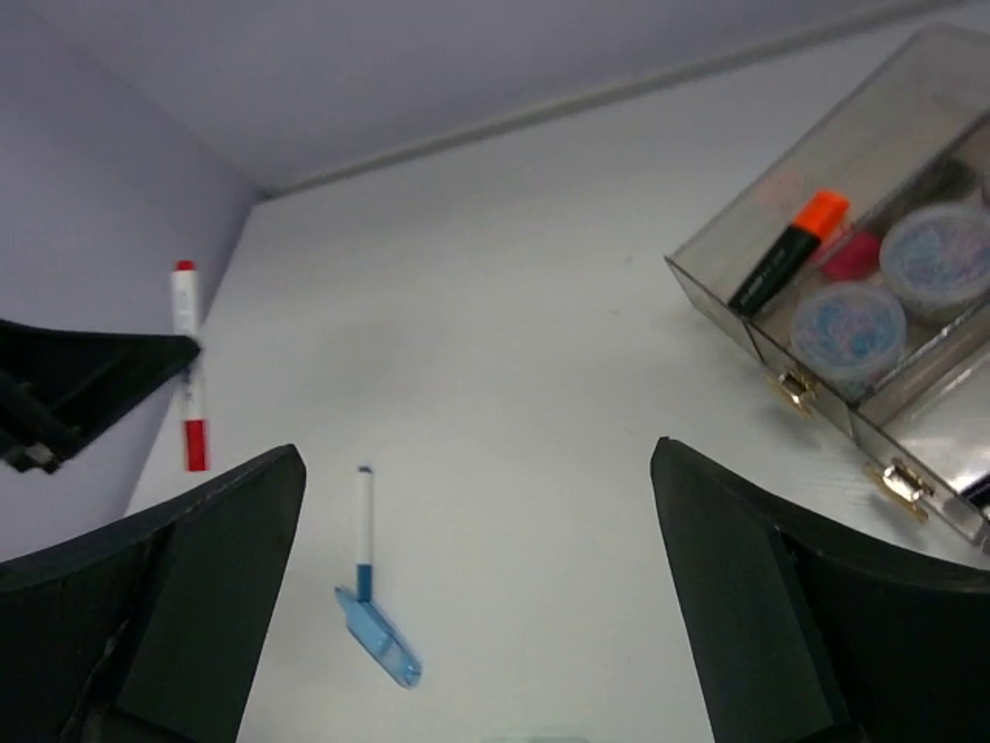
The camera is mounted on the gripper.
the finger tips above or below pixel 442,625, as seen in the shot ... above
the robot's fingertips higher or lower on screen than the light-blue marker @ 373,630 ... higher
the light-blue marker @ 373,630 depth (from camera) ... 49 cm
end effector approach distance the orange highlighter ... 28 cm
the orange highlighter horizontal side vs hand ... right
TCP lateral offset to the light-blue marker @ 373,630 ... 9 cm left
